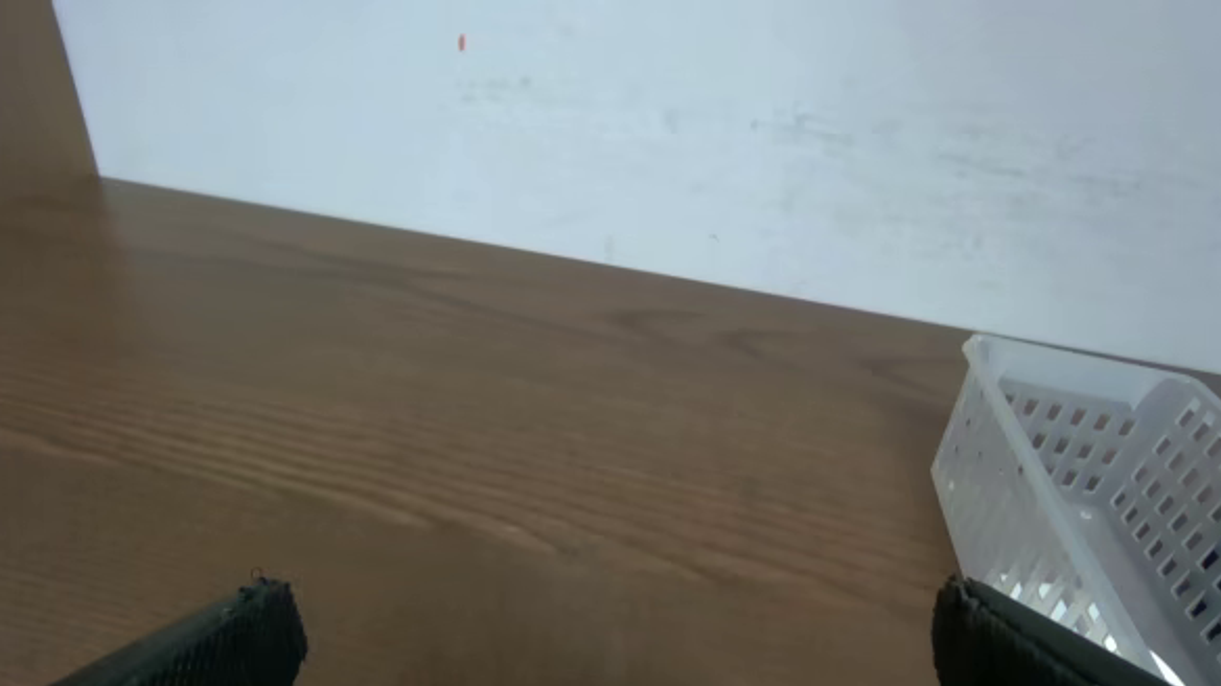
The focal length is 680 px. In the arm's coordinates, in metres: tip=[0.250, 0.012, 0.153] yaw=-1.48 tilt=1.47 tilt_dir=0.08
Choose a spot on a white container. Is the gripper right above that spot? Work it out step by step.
White container: at (1102, 479)
Going straight down, the gripper lands: below the picture
Error right in the picture ≈ 0.316 m
Error up in the picture ≈ 0.247 m
Picture right, in the arm's axes = (cos(yaw), sin(yaw)) = (cos(-1.48), sin(-1.48)) = (0.091, -0.996)
Picture up, in the arm's axes = (-sin(yaw), cos(yaw)) = (0.996, 0.091)
Move = error right × picture right + error up × picture up = 0.316 × (0.091, -0.996) + 0.247 × (0.996, 0.091) = (0.275, -0.292) m
Target = tip + move = (0.250, 0.012) + (0.275, -0.292) = (0.525, -0.280) m
Distance to move = √(0.275² + (-0.292)²) = 0.401 m
Lined up (within 0.02 m)? 0.401 ≥ 0.02, so no
